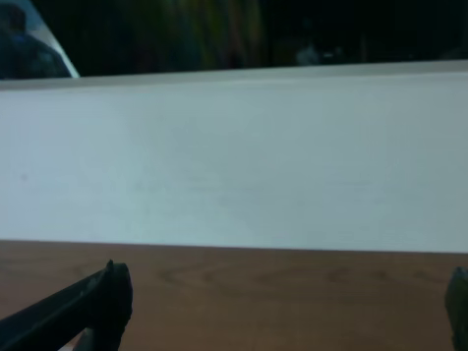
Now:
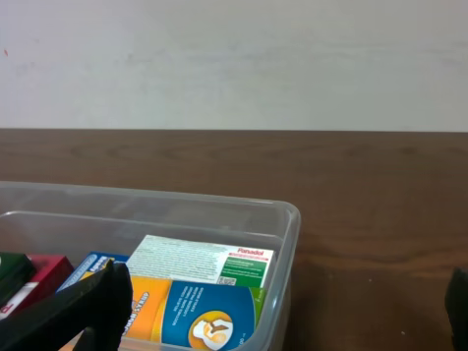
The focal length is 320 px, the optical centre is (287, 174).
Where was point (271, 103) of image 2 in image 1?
[262, 226]
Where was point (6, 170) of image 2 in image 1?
[15, 293]
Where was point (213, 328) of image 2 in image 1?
out of view
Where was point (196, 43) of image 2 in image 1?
[198, 177]
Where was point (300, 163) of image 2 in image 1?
[287, 289]
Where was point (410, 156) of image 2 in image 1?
[383, 282]
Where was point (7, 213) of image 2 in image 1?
out of view
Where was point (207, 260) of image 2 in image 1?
out of view
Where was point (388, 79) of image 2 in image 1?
[362, 210]
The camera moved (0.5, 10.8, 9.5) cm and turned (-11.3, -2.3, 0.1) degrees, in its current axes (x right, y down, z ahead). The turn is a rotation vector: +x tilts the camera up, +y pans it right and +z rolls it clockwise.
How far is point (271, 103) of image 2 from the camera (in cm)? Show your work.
Same point in image 1: (262, 226)
Lens distortion: small
Without the rotation = (262, 226) rotated by (11.3, 2.3, -0.1) degrees = (275, 162)
Parallax in y = 162 − 103 = 59 px
Pixels from centre = 162 − 174 = -12 px
Depth = (focal length × move down − pixels from centre × move ahead) / parallax = (320 × 10.8 − (-12) × 9.5) / 59 = (3456 − (-114)) / 59 = 3570 / 59 = 60.5 cm
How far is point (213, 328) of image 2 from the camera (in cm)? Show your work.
Same point in image 1: out of view, so can't triangulate
Estimated depth ≈ 19.3 cm
